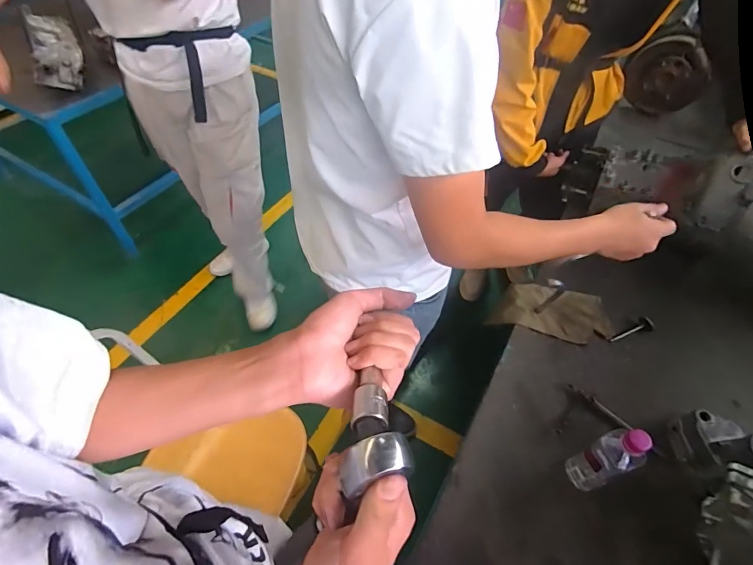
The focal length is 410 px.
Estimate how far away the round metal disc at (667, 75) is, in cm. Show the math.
Edge pixels: (623, 72), (711, 72)
Actual size ≈ 30.2 cm
Size in pixels = 711 − 623 = 88 px
Distance from the camera = focal length × actual size ÷ size in pixels = 410 × 30.2 ÷ 88 = 140.7 cm
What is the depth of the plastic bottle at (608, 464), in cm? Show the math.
Edge pixels: (568, 477), (650, 436)
Actual size ≈ 14.8 cm
Size in pixels = √((650 − 568)² + (477 − 436)²) = 92 px
Distance from the camera = focal length × actual size ÷ size in pixels = 410 × 14.8 ÷ 92 = 66.0 cm
